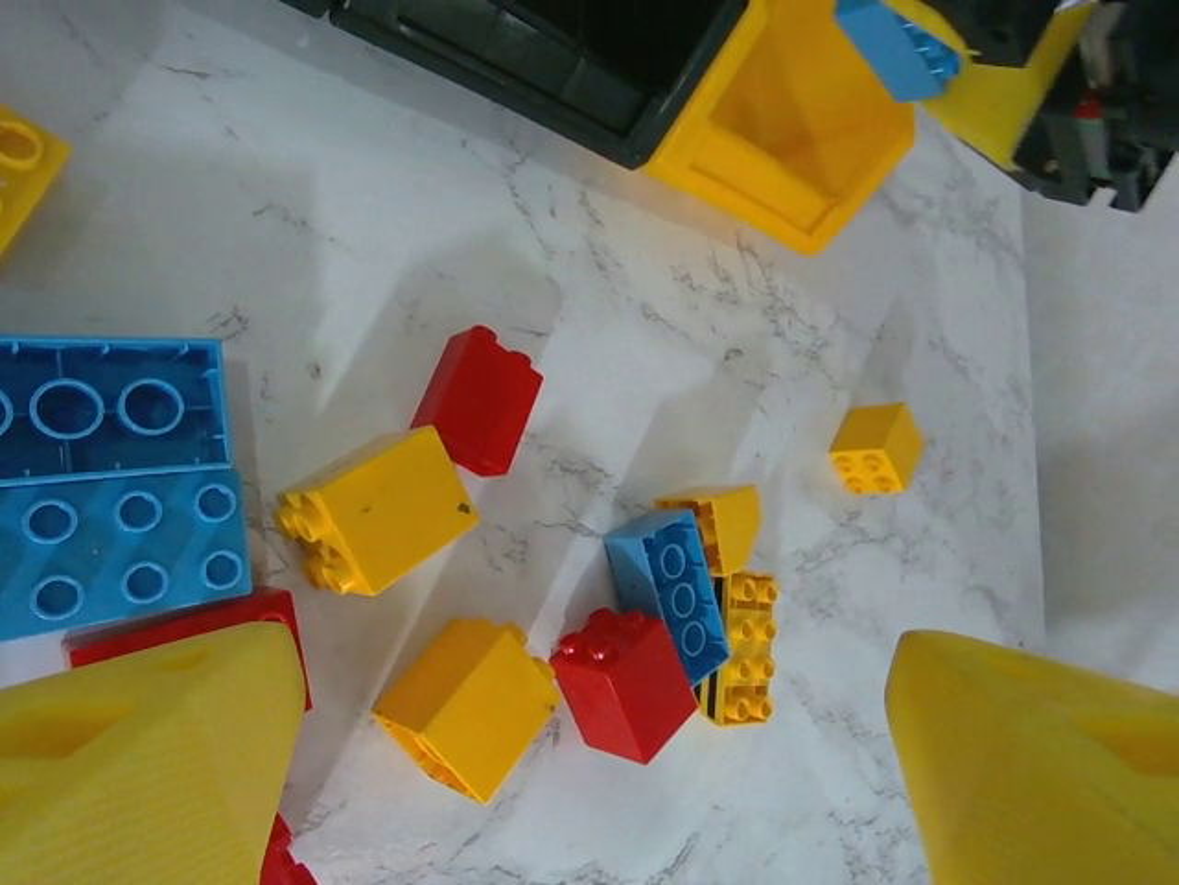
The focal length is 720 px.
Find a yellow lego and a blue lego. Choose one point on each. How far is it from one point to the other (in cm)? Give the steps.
Yellow lego: at (465, 705), depth ~ 20.1 cm
Blue lego: at (667, 587), depth ~ 27.5 cm
Gap in the image plane ~ 6.7 cm
Depth gap = 27.5 - 20.1 = 7.4 cm
Distance = sqrt(gap in the image plane**2 + depth gap**2) = sqrt(6.7**2 + 7.4**2) = 10.0 cm
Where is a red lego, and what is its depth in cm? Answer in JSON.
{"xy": [627, 684], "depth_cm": 24.0}
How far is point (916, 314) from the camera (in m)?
0.484
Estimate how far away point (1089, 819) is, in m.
0.058
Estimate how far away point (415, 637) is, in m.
0.227
